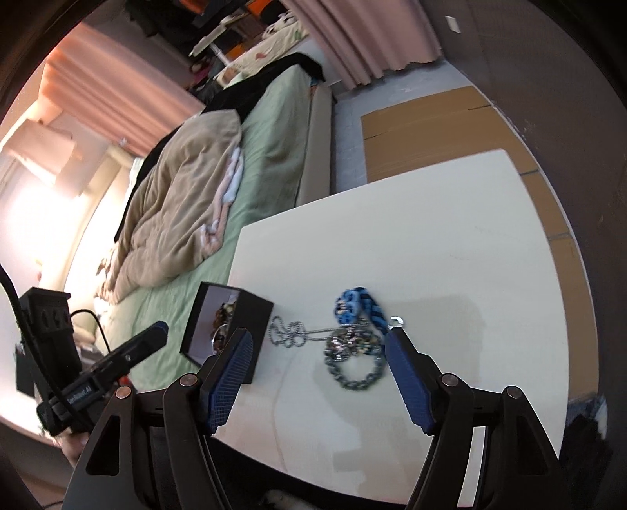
From where the camera stands, is the spot at pixel (459, 385) or the box at (250, 313) closer?
the spot at pixel (459, 385)
Depth reading at the spot at pixel (168, 129)? No need to be exact. Write numbers in words.
one hundred fifty-four centimetres
Could you figure out which of the spot at pixel (168, 320) and the spot at pixel (361, 360) is farther away?
the spot at pixel (168, 320)
